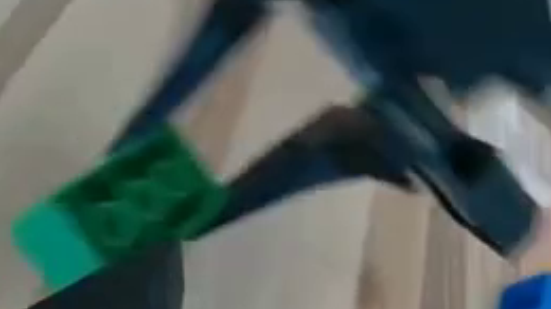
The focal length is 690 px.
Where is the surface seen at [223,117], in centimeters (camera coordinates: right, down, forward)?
(-2.3, -1.7, 31.9)

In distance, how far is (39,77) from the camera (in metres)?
0.265

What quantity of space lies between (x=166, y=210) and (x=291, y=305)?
10.4cm

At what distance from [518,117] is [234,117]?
29.3 cm

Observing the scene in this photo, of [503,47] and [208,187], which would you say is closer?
[503,47]

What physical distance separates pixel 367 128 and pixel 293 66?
0.534ft

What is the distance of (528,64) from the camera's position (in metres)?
0.164

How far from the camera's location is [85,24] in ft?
0.951

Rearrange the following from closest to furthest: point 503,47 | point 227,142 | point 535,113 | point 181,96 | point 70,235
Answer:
point 503,47 → point 70,235 → point 181,96 → point 227,142 → point 535,113

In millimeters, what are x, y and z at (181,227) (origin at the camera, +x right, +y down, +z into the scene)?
(-29, 23, 216)

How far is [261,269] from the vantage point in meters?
0.294

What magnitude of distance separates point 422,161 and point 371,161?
1.6 centimetres

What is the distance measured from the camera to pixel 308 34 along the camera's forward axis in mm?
391

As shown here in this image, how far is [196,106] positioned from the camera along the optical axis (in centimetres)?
31.1

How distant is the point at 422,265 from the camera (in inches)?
14.51

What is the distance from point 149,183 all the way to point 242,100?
0.128 m

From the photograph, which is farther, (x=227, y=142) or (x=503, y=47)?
(x=227, y=142)

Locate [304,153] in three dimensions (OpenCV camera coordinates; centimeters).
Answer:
(1.0, 0.0, 22.2)

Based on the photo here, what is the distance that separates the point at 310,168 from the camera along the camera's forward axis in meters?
0.222

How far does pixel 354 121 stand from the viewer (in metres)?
0.223

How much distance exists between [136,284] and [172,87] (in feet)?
0.447

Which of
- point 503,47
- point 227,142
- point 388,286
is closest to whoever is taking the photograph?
point 503,47
